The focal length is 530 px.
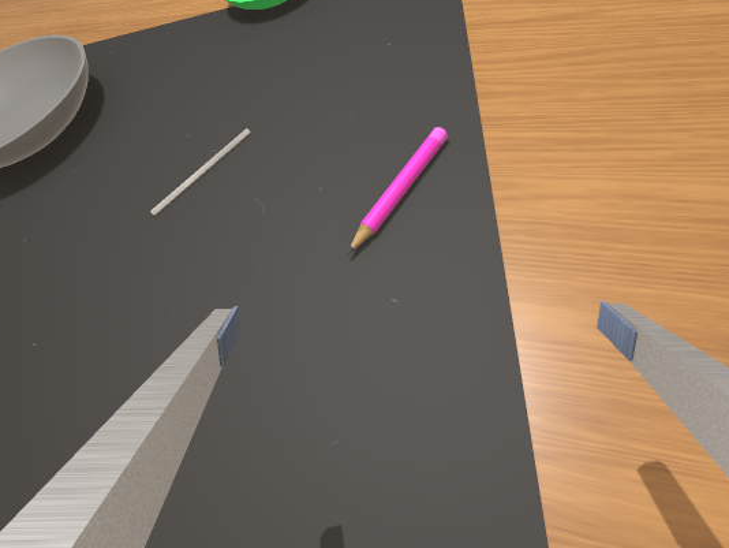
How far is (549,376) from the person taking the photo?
0.211 metres

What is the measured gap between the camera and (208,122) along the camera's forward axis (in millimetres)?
365

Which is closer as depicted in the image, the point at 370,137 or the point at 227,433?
the point at 227,433

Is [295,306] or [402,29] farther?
[402,29]

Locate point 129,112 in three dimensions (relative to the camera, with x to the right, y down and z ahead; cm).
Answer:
(-17.5, -12.0, 39.7)

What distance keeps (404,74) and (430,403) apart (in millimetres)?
217

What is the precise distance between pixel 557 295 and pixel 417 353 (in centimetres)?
6.6

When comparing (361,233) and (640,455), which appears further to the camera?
(361,233)

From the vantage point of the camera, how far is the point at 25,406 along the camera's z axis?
27.1 centimetres

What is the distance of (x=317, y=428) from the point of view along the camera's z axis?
8.81 inches

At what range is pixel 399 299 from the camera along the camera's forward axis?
0.812 ft

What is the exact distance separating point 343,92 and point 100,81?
0.224 meters

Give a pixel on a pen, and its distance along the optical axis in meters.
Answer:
(399, 186), 0.275 meters

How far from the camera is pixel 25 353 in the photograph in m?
0.291

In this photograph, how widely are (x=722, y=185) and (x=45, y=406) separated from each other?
1.115 ft

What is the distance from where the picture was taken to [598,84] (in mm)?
291

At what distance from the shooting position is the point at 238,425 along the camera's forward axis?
0.768 feet

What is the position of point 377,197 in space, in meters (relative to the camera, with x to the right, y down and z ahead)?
(0.007, -0.041, 0.286)
